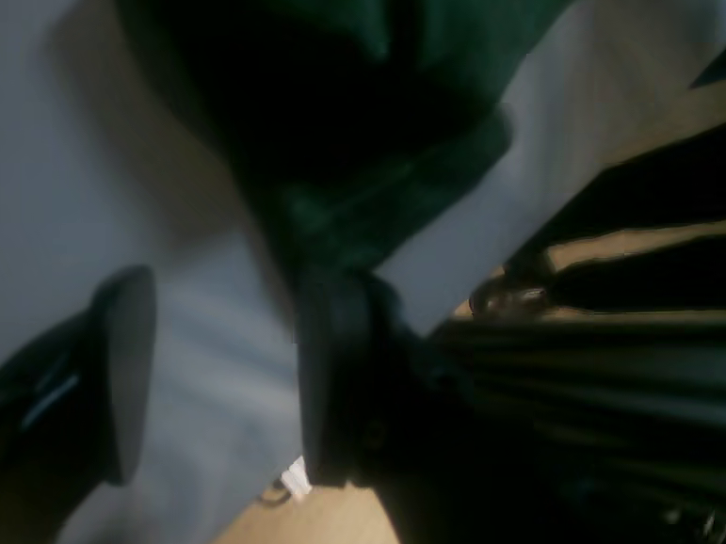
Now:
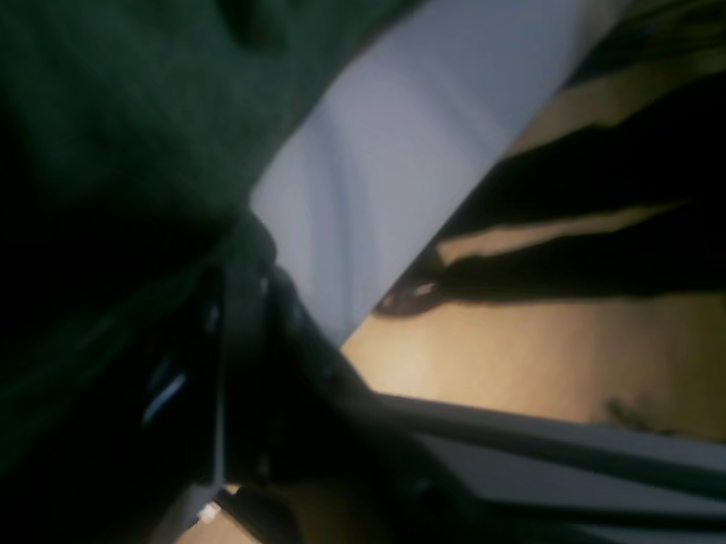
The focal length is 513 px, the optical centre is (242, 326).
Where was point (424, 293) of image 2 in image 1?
[531, 298]
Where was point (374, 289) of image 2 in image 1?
[561, 193]
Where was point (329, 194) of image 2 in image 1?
[534, 116]
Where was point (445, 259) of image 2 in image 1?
[556, 266]
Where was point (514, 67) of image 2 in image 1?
[680, 35]
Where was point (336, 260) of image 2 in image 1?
[536, 166]
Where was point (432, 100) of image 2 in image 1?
[613, 55]
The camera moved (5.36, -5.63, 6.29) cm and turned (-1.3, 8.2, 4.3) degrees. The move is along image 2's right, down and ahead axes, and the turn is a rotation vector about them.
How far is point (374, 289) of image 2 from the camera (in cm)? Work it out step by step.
In image 1: (561, 193)
Lens distortion: small
Corrected for the turn = (561, 193) rotated by (1.3, -8.2, -4.3) degrees = (458, 171)
Parallax in y = 171 - 289 = -118 px
Pixels from centre = 171 - 326 = -155 px
Depth = (focal length × move down - pixels from centre × move ahead) / parallax = (513 × (-5.63) - (-155) × 6.29) / (-118) = (-2888.19 - (-974.95)) / (-118) = -1913.24 / (-118) = 16.2 cm
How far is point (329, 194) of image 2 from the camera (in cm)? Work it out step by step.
In image 1: (534, 116)
Lens distortion: small
Corrected for the turn = (534, 116) rotated by (1.3, -8.2, -4.3) degrees = (430, 99)
Parallax in x = 430 - 329 = 101 px
Pixels from centre = 430 - 242 = 188 px
Depth = (focal length × move right - pixels from centre × move ahead) / parallax = (513 × 5.36 - 188 × 6.29) / 101 = (2749.68 - 1182.52) / 101 = 1567.16 / 101 = 15.5 cm
